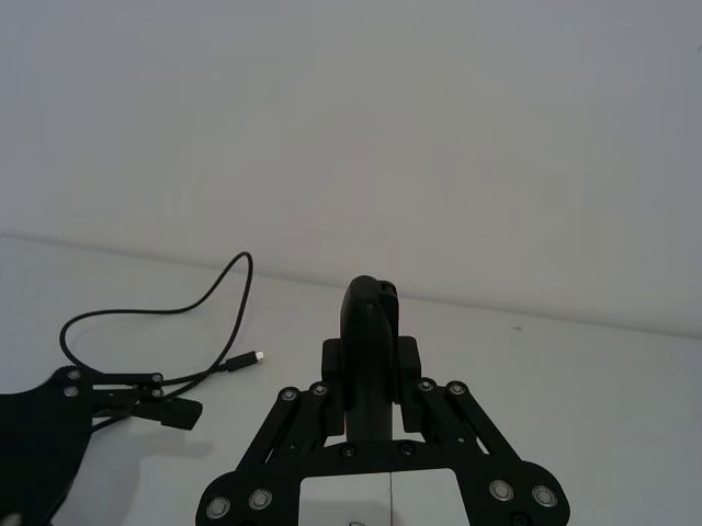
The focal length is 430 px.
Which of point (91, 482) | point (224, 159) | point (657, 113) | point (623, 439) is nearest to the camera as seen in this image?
point (91, 482)

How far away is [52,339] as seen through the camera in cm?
45.9

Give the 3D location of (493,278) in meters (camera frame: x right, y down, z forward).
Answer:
(0.168, 0.020, 0.514)

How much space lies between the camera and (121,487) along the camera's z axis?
0.307 meters

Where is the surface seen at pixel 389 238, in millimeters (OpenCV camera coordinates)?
(46, -29, 521)

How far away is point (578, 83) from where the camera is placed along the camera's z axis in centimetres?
40.0

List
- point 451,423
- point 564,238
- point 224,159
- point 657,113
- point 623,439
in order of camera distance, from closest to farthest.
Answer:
point 451,423 < point 623,439 < point 657,113 < point 564,238 < point 224,159

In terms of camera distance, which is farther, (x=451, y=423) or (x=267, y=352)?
(x=267, y=352)

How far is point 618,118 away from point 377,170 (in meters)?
0.239

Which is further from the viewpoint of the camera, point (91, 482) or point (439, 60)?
point (439, 60)

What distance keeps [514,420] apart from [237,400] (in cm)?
24.1

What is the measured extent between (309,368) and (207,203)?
10.56 inches

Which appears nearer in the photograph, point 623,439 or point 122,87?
point 623,439

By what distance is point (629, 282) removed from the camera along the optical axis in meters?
0.476

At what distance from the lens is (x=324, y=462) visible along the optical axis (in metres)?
0.108

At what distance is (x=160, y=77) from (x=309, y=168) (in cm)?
19.7

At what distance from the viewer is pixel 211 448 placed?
0.336m

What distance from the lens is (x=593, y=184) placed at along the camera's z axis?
440 mm

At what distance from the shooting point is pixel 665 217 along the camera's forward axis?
43.8 cm

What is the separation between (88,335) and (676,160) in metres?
0.627

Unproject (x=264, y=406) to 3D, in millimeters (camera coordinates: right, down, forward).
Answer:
(-75, 126, 377)

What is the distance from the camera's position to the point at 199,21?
448mm

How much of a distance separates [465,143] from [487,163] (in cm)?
3.2
